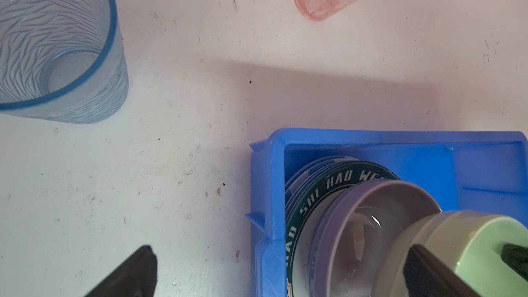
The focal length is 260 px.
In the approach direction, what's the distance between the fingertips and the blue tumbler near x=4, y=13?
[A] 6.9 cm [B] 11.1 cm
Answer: [B]
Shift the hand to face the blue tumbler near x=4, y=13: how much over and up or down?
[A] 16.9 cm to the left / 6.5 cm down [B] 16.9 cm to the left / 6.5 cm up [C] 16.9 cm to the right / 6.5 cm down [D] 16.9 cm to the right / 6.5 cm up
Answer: [B]
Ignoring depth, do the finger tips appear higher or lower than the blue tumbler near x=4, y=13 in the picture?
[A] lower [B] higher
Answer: [A]
